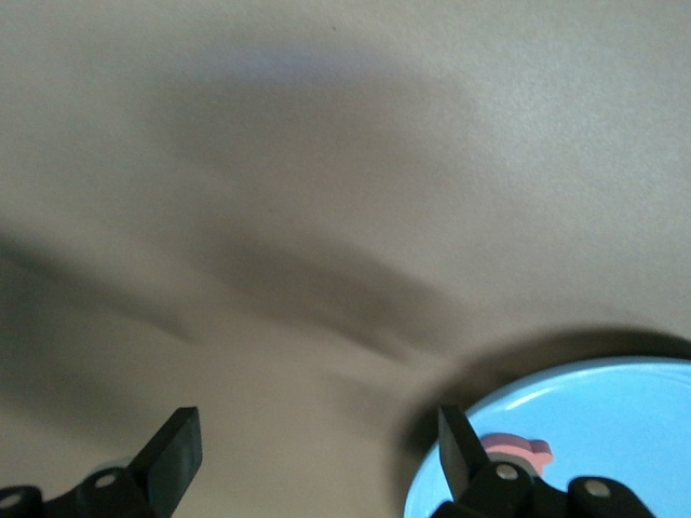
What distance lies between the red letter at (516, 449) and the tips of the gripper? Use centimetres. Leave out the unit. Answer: 10
